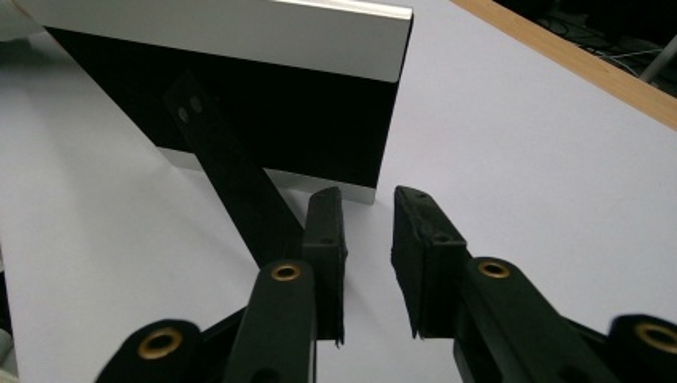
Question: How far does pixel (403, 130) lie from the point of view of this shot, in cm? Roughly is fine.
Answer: I'd say 30 cm.

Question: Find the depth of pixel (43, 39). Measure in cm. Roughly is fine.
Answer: 35 cm.

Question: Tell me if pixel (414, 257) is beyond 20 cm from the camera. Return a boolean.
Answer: False

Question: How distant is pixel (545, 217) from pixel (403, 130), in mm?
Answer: It's about 131 mm.

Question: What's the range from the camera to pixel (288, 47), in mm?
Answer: Looks like 136 mm.

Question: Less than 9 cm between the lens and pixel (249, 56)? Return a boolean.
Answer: False

